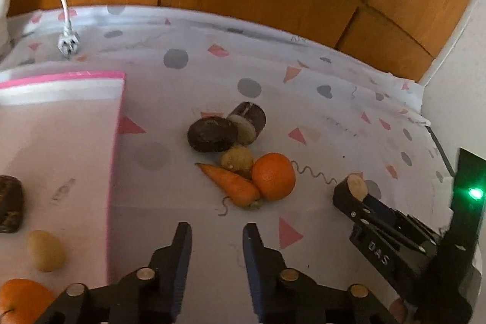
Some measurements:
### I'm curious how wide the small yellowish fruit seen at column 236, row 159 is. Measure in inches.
About 1.0 inches.

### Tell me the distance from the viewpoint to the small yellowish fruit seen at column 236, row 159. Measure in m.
About 0.189 metres.

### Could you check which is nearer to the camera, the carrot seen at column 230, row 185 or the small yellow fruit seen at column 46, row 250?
The small yellow fruit.

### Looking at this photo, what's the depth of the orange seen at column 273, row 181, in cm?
About 17.7 centimetres.

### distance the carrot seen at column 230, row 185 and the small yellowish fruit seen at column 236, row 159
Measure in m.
About 0.023 metres.

